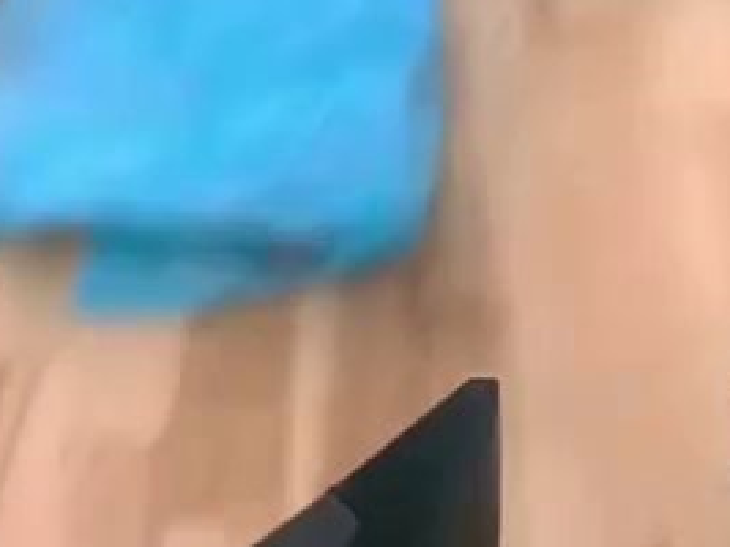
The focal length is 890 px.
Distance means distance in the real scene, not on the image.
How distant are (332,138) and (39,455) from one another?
0.16m

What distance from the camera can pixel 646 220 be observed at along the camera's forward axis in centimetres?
36.9

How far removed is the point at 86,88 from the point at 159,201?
0.291 ft

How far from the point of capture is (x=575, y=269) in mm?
362

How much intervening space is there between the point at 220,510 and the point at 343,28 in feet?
0.68

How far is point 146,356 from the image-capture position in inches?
14.75

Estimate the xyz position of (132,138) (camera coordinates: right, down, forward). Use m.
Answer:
(-0.094, -0.057, 0.392)

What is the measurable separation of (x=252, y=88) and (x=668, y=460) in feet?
0.77

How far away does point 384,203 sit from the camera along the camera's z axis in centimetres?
35.2

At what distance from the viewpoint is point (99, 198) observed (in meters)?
0.37

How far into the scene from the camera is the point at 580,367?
33.7cm

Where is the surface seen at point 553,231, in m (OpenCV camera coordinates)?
(0.082, -0.018, 0.375)

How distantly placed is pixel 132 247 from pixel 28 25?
12.4 cm

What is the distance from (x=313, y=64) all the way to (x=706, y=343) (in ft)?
0.67

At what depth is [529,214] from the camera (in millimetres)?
382

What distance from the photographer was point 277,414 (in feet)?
1.15

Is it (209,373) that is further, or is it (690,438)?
(209,373)

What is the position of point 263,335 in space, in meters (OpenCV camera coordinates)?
(-0.038, 0.025, 0.371)

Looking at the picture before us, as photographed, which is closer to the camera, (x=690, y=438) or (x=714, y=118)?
(x=690, y=438)

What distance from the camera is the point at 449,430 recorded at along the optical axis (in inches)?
3.50
